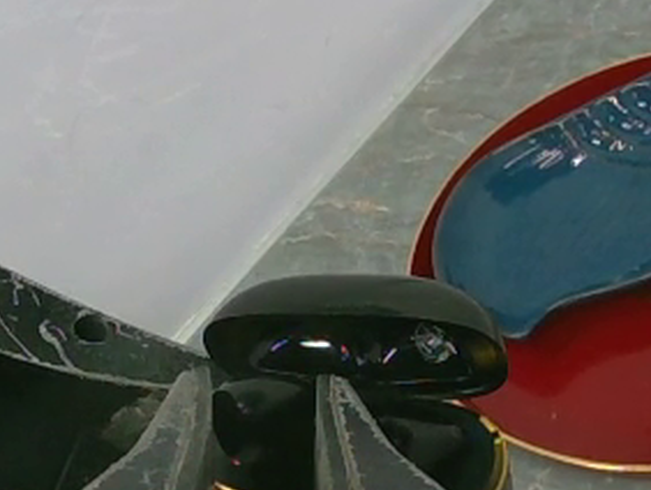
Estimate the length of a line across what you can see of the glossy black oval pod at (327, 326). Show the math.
Physical size ≈ 4.9 cm
Opposite edges: (218, 314), (504, 346)
Size in the image = √((504 - 218)² + (346 - 314)²) = 288 px
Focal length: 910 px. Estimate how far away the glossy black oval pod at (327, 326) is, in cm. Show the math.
Depth = focal length × physical size / size in the image = 910 × 4.9 / 288 = 15.5 cm
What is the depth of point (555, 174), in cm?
56.6
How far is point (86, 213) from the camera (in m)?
0.684
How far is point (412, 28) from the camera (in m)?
0.818
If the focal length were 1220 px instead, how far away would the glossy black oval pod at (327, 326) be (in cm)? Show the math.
Depth = focal length × physical size / size in the image = 1220 × 4.9 / 288 = 20.8 cm
